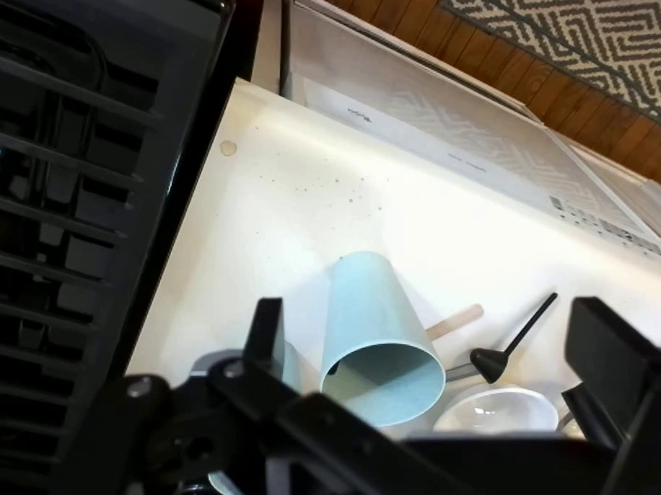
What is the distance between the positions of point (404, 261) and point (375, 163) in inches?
4.01

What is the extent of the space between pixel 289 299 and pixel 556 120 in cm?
118.4

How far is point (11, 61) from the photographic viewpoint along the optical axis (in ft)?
1.119

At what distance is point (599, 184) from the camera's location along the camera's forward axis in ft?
2.731

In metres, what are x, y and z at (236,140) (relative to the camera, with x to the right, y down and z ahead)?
(-0.069, -0.079, 0.390)

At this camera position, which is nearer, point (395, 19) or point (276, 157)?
point (276, 157)

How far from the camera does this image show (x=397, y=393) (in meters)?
0.411

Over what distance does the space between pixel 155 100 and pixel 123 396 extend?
272 millimetres

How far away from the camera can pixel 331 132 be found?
0.396m

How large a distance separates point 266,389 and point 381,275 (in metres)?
0.325

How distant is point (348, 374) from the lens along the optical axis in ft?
1.370

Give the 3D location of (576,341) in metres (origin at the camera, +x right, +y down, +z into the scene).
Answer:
(0.072, 0.028, 0.154)

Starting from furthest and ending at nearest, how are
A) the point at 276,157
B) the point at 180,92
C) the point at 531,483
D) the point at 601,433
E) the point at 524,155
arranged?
the point at 524,155 > the point at 601,433 > the point at 276,157 > the point at 180,92 > the point at 531,483

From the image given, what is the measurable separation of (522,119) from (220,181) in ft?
2.890

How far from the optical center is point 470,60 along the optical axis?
1.297m

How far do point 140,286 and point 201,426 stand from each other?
38.2cm

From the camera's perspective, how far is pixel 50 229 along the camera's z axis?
41.7 centimetres

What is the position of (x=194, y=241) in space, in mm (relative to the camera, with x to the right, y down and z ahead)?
(-114, -5, 443)

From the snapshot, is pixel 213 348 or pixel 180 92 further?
pixel 213 348

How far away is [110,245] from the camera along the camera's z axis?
1.383ft

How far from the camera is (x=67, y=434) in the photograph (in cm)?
52.9

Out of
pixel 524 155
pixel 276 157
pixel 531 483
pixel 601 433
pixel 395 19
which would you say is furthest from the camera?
pixel 395 19

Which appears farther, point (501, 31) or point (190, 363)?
point (501, 31)
